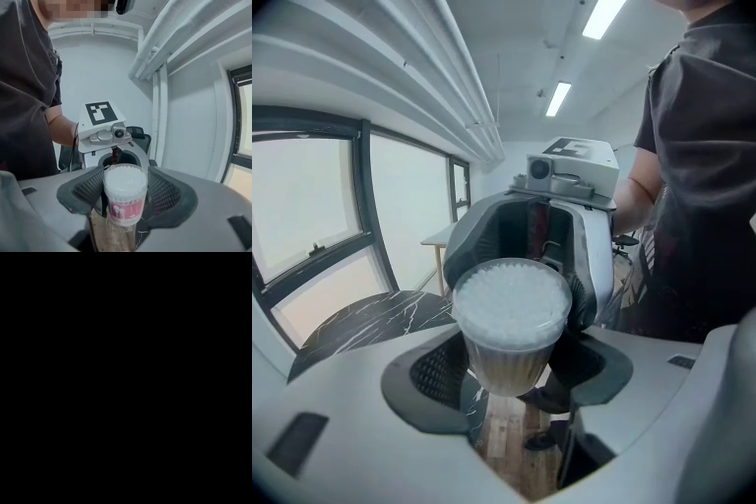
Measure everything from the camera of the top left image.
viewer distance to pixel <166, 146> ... 113 cm.
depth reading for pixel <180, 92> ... 87 cm.
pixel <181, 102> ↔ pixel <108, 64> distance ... 131 cm.
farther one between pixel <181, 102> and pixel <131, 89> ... Pixel <131, 89>.
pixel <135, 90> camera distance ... 135 cm.
